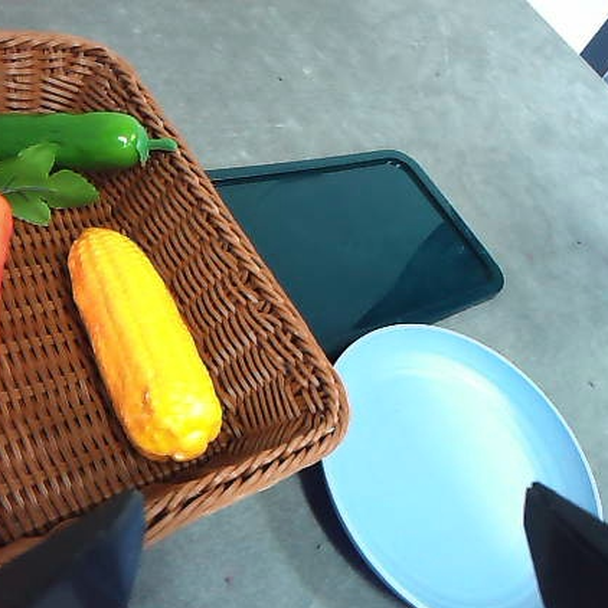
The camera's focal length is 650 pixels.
Prompt: checking depth order, the basket at x=58, y=454 or the long green pepper at x=92, y=140 nearer the camera?
Response: the basket

Prompt: Is the corn at x=154, y=373's width under 3 centimeters? Return a boolean.
Response: false

Prompt: Estimate depth: the corn at x=154, y=373. Round it.
Response: 30 centimeters

